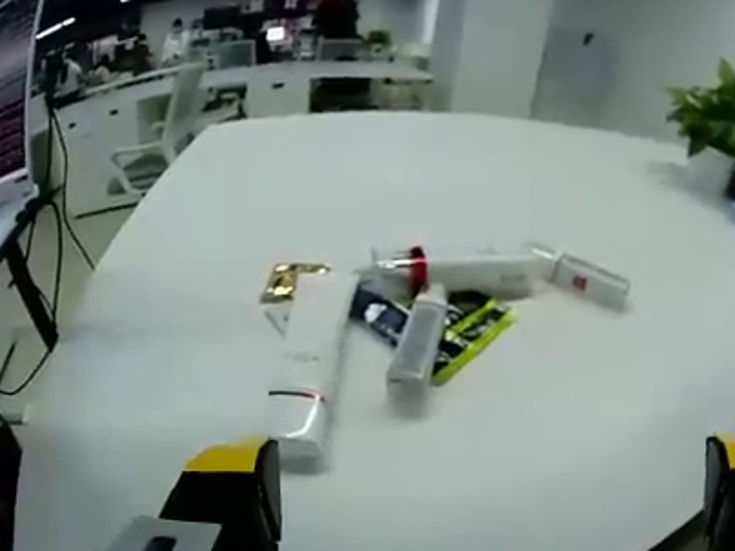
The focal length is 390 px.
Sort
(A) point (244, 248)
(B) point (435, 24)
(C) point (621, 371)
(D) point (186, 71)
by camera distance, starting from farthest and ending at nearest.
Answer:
(B) point (435, 24), (D) point (186, 71), (A) point (244, 248), (C) point (621, 371)

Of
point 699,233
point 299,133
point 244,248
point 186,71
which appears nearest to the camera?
point 244,248

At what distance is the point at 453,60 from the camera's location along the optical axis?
7.956 ft

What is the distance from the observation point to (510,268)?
1.174 ft

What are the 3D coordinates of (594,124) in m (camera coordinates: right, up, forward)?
(1.777, 1.278, 2.583)

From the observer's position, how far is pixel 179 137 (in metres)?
1.662

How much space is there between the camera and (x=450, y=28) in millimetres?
2398

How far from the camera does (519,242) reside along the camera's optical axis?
45.5cm

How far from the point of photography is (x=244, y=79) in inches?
83.07

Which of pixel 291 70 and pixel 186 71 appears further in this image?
pixel 291 70

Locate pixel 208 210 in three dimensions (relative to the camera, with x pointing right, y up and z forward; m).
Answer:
(-0.248, 0.096, 0.548)

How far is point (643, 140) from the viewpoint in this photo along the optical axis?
1132 mm

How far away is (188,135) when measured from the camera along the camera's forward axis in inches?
69.99

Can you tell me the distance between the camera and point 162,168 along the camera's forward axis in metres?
1.588

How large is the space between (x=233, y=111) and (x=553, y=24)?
3525 mm

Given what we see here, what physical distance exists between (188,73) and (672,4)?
306.0 cm

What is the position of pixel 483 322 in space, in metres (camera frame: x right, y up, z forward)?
(0.103, -0.043, 0.334)

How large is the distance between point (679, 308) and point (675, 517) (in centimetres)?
27.6

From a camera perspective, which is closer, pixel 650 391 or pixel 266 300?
pixel 650 391

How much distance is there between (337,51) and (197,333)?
3548mm

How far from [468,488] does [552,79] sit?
12.036 ft

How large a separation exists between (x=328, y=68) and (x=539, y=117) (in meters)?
2.057

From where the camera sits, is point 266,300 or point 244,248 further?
point 244,248
